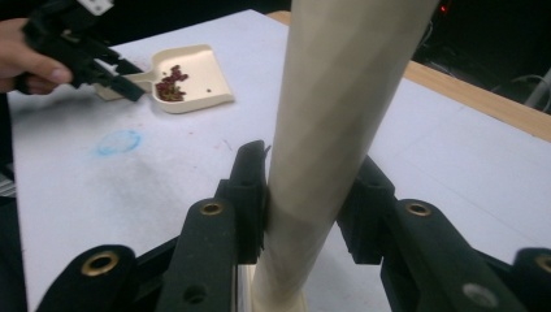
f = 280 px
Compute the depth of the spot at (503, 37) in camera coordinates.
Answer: About 138.9 cm
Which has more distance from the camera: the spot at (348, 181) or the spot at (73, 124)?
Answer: The spot at (73, 124)
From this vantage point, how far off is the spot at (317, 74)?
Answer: About 5.6 cm
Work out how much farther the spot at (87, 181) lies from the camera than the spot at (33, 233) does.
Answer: About 4.2 cm
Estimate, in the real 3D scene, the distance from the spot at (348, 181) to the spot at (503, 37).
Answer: About 182.6 cm
